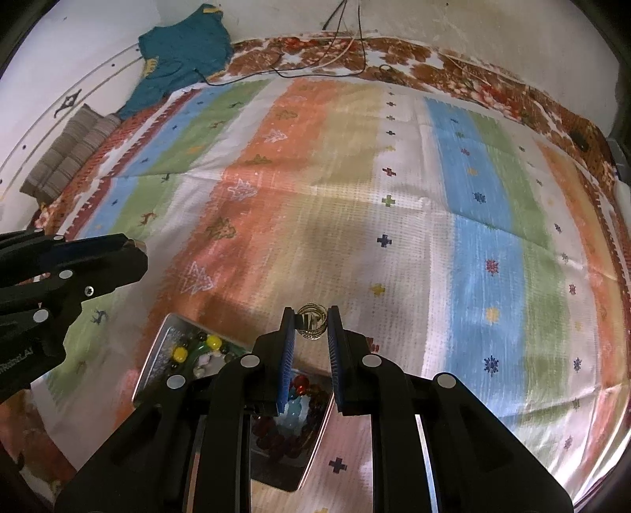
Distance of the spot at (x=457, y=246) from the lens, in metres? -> 0.245m.
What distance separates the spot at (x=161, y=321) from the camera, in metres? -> 0.215m.
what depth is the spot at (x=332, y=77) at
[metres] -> 0.483m.
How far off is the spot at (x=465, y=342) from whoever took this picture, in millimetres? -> 197mm.
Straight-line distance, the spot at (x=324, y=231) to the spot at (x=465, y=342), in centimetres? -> 19.4cm.
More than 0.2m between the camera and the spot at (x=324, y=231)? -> Yes.
